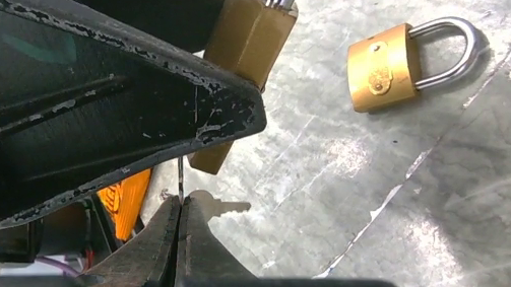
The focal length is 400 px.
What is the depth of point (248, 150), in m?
0.280
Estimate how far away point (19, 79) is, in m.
0.094
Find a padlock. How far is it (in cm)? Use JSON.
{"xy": [385, 75], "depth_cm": 19.1}
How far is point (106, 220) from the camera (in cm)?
43.8
